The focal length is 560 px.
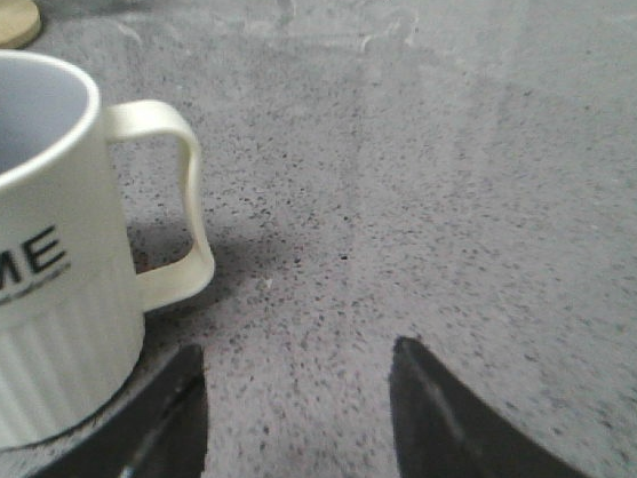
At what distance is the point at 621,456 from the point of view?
0.181 m

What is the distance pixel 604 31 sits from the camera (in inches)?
17.55

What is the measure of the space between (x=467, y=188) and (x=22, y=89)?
7.95 inches

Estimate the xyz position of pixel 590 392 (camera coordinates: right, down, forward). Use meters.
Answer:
(0.092, 0.052, 0.198)

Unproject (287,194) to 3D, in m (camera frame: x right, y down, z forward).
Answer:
(-0.015, -0.022, 0.275)

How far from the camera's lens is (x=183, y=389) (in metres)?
0.091

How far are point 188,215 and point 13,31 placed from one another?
288mm

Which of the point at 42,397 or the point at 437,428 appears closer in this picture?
the point at 437,428

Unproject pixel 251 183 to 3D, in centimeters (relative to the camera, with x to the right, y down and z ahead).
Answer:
(-3.4, -2.8, 28.1)

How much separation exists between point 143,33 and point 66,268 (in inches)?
12.72

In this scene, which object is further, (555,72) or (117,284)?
(555,72)

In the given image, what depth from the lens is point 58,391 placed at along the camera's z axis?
16.7 cm

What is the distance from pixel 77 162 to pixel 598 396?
180 mm

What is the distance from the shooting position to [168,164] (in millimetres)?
291

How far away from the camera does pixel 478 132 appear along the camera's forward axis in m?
0.325

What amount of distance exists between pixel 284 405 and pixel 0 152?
12.4 centimetres

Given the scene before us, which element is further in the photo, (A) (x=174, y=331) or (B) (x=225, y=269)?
(B) (x=225, y=269)

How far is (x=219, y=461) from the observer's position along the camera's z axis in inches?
6.82

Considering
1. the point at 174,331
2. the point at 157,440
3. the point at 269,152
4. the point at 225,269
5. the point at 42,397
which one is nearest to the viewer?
the point at 157,440

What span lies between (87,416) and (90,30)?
330 mm

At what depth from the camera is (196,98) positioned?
344mm

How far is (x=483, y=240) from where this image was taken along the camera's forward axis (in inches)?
10.05

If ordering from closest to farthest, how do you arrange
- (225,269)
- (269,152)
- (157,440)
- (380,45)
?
(157,440)
(225,269)
(269,152)
(380,45)
